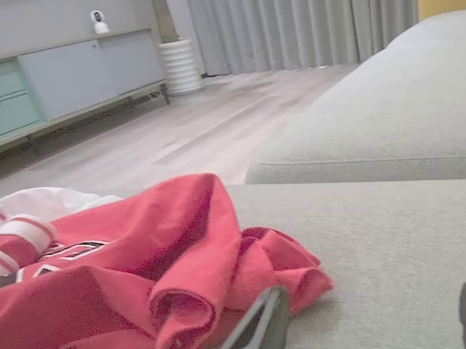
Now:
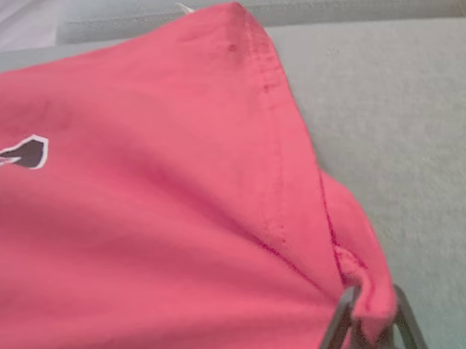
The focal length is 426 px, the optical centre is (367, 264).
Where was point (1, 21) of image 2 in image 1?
[173, 151]
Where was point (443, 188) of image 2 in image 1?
out of view
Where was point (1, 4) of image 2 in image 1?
[174, 138]
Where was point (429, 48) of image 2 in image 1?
out of view
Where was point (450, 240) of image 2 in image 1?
out of view
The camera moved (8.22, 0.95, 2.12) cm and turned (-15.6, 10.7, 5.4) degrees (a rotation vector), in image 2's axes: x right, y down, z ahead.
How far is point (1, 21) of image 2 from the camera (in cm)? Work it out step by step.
Same point in image 1: (173, 151)
Lens distortion: too large to triangulate
Estimated depth ~ 153.2 cm
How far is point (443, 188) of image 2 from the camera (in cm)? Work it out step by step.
Same point in image 1: out of view, so can't triangulate
Estimated depth ~ 18.1 cm
